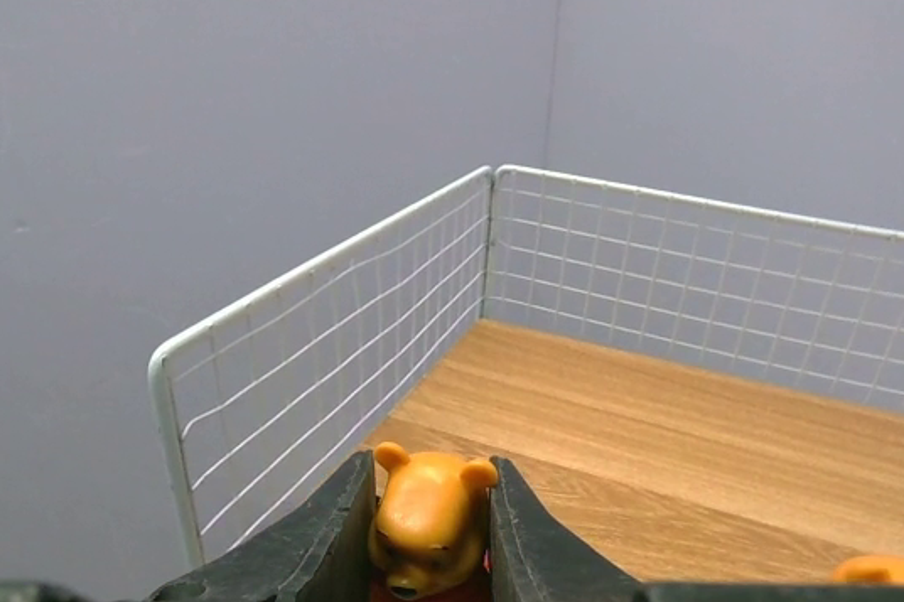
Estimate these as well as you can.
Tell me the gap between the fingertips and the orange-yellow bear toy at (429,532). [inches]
1.3
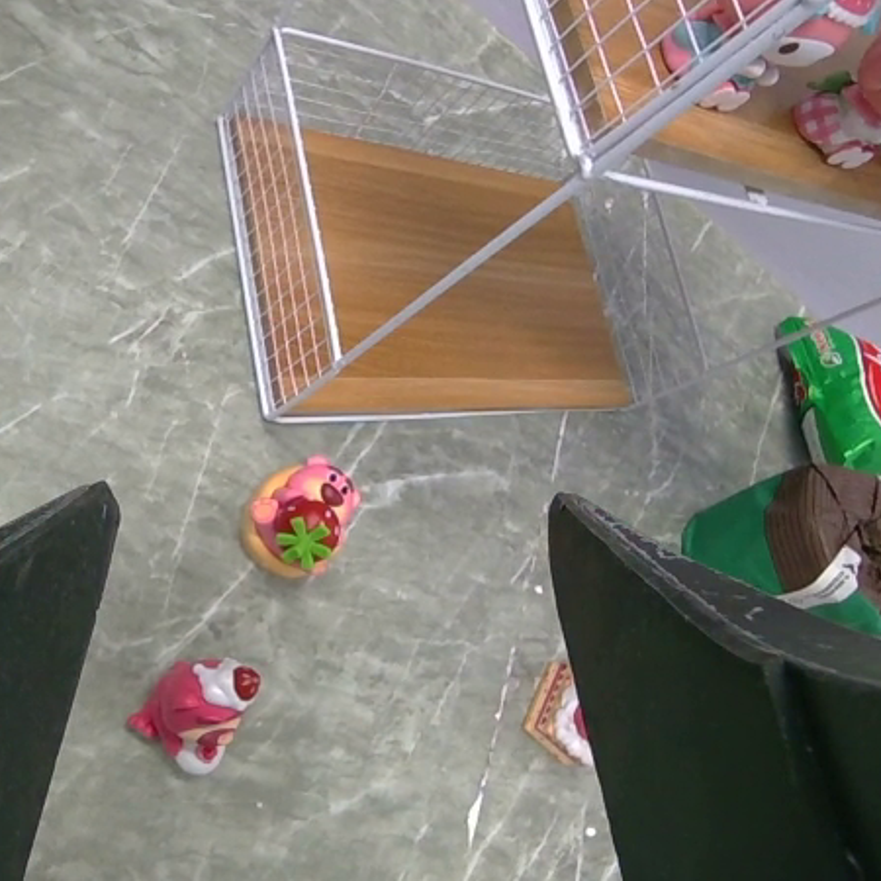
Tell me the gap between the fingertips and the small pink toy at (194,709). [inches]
7.7
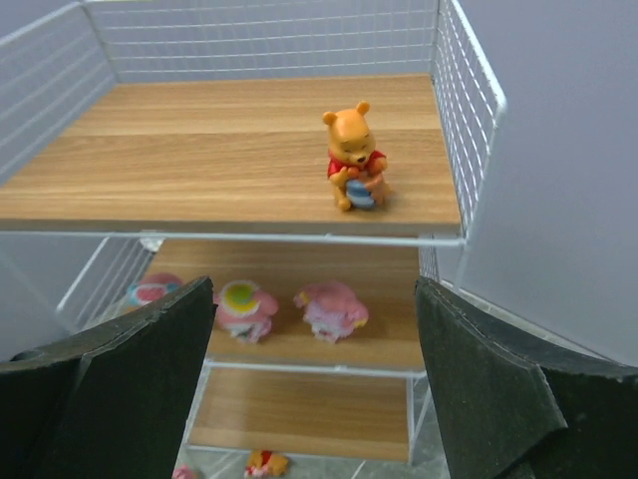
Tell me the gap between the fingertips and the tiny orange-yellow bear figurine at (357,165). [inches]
2.9
